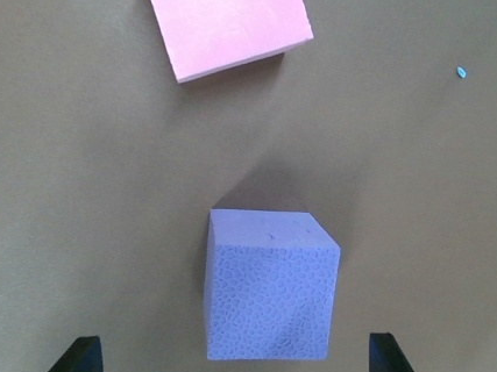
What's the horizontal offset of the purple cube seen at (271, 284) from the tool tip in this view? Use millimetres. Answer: The lateral offset of the purple cube seen at (271, 284) from the gripper fingertips is 14 millimetres right.
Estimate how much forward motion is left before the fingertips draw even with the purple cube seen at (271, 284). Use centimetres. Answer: Ignoring sideways offset, the purple cube seen at (271, 284) is ahead of the fingertips along the gripper's pointing direction by 5.2 centimetres.
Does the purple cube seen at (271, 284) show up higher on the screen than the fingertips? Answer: Yes.
